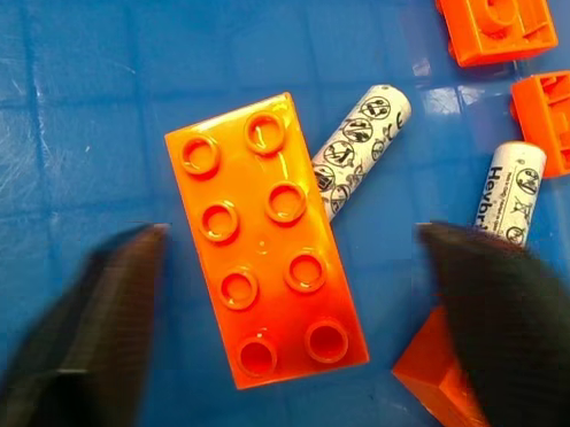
Let's figure out how wide the long orange eight-stud block at (264,242) is. [cm]
Answer:
The width across the long orange eight-stud block at (264,242) works out to 3.1 centimetres.
How long do you think the long orange eight-stud block at (264,242) is, in cm?
Answer:
The maximum extent of the long orange eight-stud block at (264,242) is roughly 6.2 centimetres.
